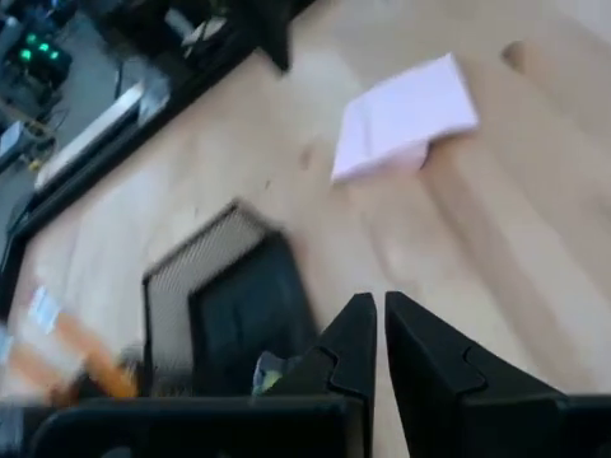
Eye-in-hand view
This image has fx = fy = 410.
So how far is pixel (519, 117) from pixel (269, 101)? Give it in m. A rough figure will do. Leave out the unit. 0.26
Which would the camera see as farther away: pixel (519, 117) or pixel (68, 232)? pixel (68, 232)
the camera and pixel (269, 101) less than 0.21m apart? no
